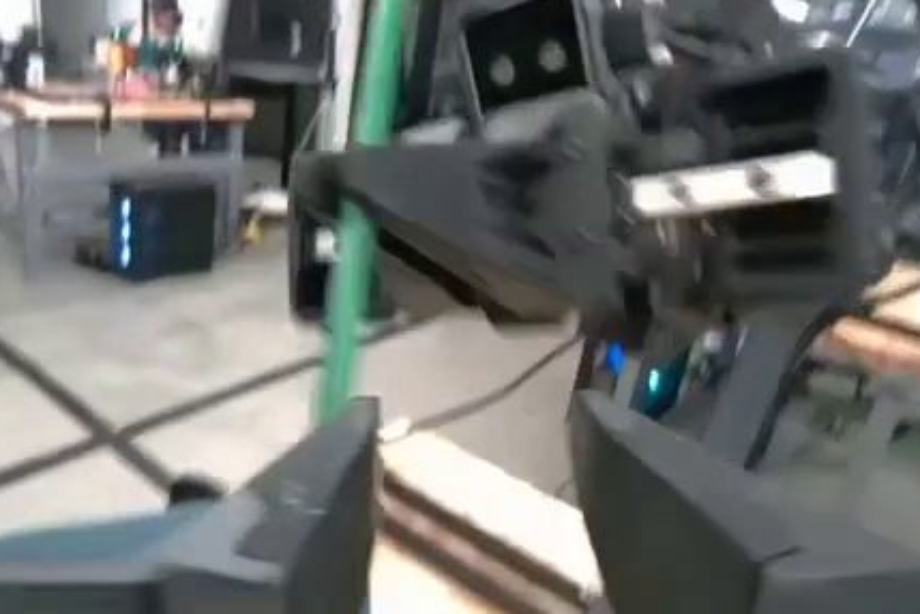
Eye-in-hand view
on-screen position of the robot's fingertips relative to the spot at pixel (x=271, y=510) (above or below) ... Above
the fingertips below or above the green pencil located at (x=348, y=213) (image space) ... Below
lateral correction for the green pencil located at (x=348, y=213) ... Left
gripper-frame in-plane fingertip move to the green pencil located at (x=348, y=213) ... 0.9 inches left; 0.8 inches up
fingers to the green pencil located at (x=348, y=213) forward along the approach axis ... 2.4 inches
